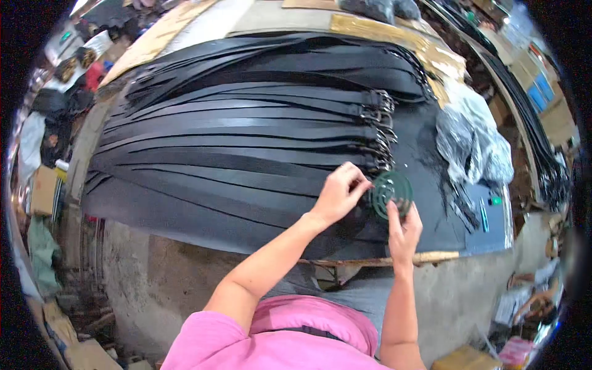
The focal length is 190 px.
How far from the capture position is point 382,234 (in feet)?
1.152

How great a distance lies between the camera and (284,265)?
33.0 cm

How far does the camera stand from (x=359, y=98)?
0.420 metres

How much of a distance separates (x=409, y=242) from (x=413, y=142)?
28.1 centimetres

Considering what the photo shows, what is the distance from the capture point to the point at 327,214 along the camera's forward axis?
319mm

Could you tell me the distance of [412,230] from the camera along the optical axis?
0.907 feet

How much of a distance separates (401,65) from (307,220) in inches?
21.49

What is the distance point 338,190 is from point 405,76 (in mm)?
446

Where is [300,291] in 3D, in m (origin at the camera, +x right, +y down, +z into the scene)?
(0.008, 0.235, 0.413)

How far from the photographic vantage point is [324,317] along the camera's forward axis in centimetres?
30.9

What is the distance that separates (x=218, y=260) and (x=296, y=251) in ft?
2.792

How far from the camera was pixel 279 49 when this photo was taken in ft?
1.394

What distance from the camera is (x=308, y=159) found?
0.383m

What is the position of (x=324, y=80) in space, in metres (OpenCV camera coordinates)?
(0.070, -0.291, 0.423)

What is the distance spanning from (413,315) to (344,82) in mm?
560

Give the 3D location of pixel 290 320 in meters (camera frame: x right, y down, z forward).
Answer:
(-0.012, 0.241, 0.303)

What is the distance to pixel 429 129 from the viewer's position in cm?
42.6
